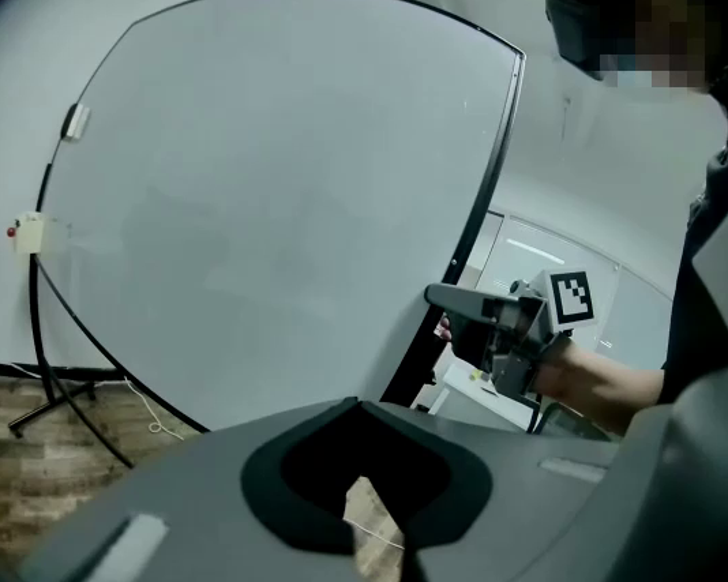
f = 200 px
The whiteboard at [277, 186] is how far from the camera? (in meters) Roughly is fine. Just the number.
0.27
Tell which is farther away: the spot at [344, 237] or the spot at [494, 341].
spot at [344, 237]
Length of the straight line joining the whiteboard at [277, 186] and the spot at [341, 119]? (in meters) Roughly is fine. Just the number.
0.14
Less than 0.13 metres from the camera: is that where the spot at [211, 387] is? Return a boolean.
false
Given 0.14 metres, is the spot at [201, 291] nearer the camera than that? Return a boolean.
false
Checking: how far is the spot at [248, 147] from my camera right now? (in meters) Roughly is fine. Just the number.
0.25
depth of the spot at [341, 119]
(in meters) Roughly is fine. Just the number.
0.26
